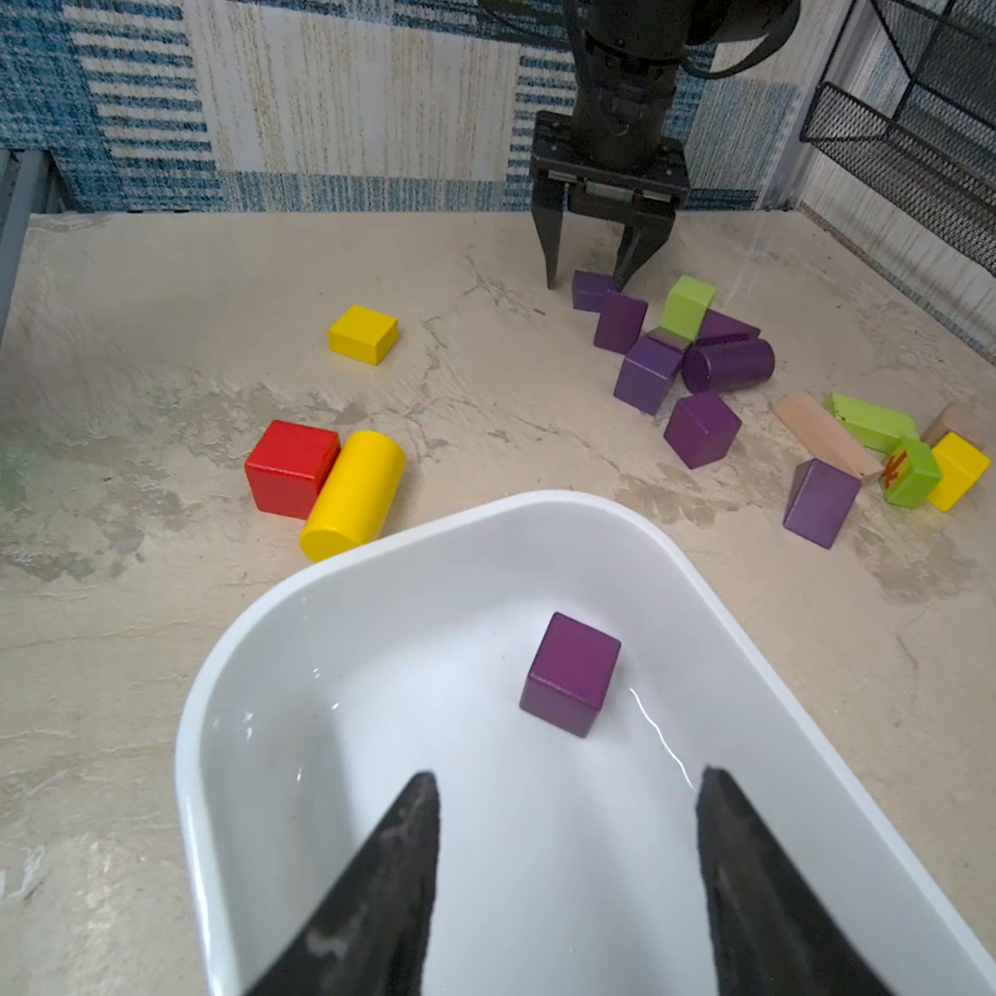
Which is true of the purple cylinder at (732, 364) compared with the yellow cylinder at (344, 524): it is farther from the camera, or it is closer to the camera? Farther.
Considering the gripper fingers open to 49 mm, is the purple brick at (577, 655) narrow enough to fit between them? Yes.
The yellow cylinder at (344, 524): which way does the purple brick at (577, 655) have to move to get there, right or left? Left.
Someone wants to drag the purple cylinder at (732, 364) to the yellow cylinder at (344, 524). Do they drag it right or left in the picture? Left.
The red block at (295, 454) stays put; if you carried the purple brick at (577, 655) there, would you move it right or left across the image? Left.
which way does the purple cylinder at (732, 364) move in the image to get to the yellow cylinder at (344, 524), up or down? Down.
Which direction in the image, down or up, should the purple cylinder at (732, 364) be moved toward the purple brick at (577, 655)? Down.
Is the red block at (295, 454) narrow enough relative to a 61 mm gripper opening? Yes.
